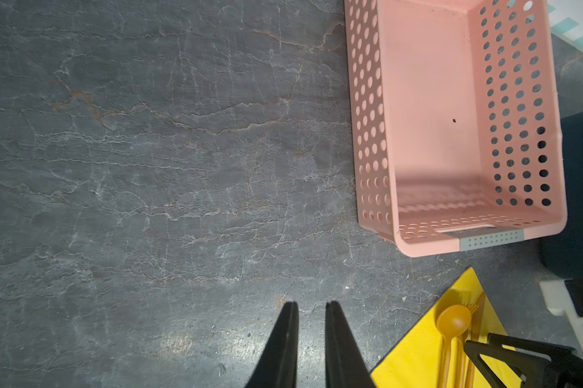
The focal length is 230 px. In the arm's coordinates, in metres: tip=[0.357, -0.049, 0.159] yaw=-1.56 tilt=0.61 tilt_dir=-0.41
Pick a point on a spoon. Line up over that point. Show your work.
Spoon: pixel (454, 319)
Where the gripper would land: (267, 250)
Offset right in the picture ≈ 0.226 m
Offset up in the picture ≈ -0.088 m
Picture right, in the arm's axes = (cos(yaw), sin(yaw)) = (cos(-1.56), sin(-1.56)) = (0.011, -1.000)
Picture up, in the arm's axes = (-sin(yaw), cos(yaw)) = (1.000, 0.011)
Move = offset right · picture right + offset up · picture up = 0.226 · (0.011, -1.000) + (-0.088) · (1.000, 0.011) = (-0.086, -0.227) m
Target = tip + move = (0.357, -0.049) + (-0.086, -0.227) = (0.271, -0.276) m
Length of the move = √((-0.086)² + (-0.227)²) = 0.243 m
Lined up before moving (within 0.02 m)? 0.243 ≥ 0.02, so no
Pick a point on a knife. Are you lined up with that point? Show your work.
Knife: pixel (476, 322)
Where the gripper would land: (267, 250)
Offset right in the picture ≈ 0.272 m
Offset up in the picture ≈ -0.102 m
Picture right, in the arm's axes = (cos(yaw), sin(yaw)) = (cos(-1.56), sin(-1.56)) = (0.011, -1.000)
Picture up, in the arm's axes = (-sin(yaw), cos(yaw)) = (1.000, 0.011)
Move = offset right · picture right + offset up · picture up = 0.272 · (0.011, -1.000) + (-0.102) · (1.000, 0.011) = (-0.099, -0.273) m
Target = tip + move = (0.357, -0.049) + (-0.099, -0.273) = (0.258, -0.322) m
Length of the move = √((-0.099)² + (-0.273)²) = 0.290 m
Lined up (within 0.02 m)? 0.290 ≥ 0.02, so no
